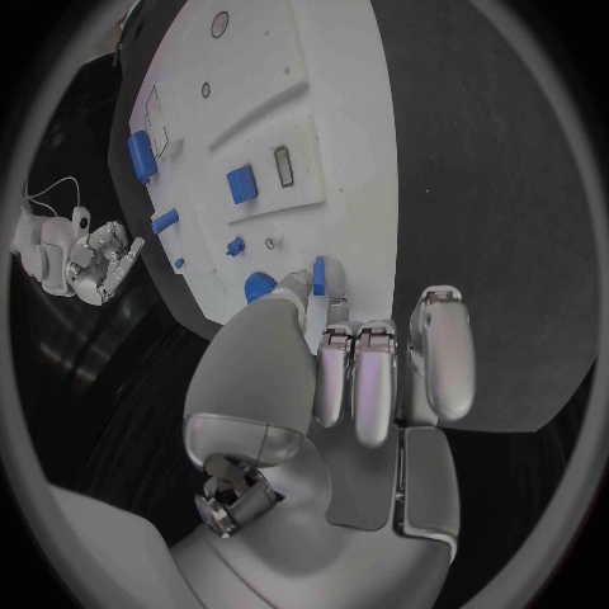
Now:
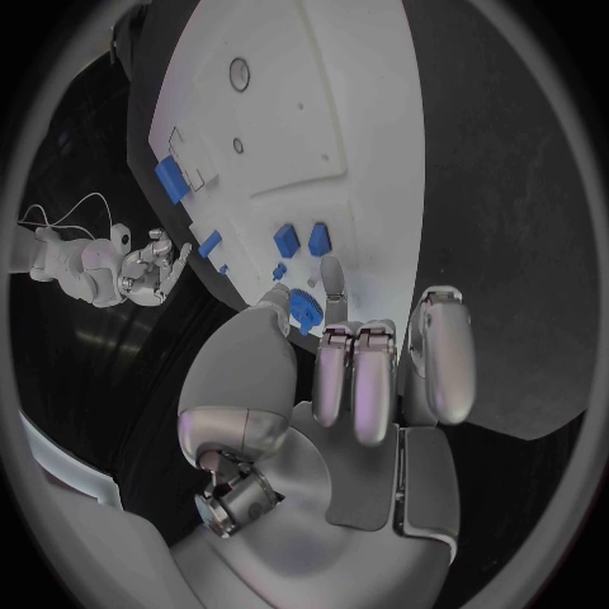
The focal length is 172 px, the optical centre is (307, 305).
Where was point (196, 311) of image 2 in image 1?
[159, 342]
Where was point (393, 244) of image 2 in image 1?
[366, 158]
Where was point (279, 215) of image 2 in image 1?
[237, 155]
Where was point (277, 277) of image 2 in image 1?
[232, 253]
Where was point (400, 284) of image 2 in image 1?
[379, 218]
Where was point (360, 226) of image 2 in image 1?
[326, 146]
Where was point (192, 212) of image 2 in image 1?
[155, 197]
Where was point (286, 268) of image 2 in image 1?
[244, 243]
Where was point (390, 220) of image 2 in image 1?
[358, 127]
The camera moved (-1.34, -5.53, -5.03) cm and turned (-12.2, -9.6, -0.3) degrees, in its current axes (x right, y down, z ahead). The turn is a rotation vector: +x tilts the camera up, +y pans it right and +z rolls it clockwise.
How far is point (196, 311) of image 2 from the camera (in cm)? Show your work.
Match in image 1: (159, 342)
Lens distortion: too large to triangulate
Estimated depth ~ 125.2 cm
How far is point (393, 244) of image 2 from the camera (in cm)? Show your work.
Match in image 1: (366, 158)
Lens distortion: too large to triangulate
Estimated depth ~ 11.6 cm
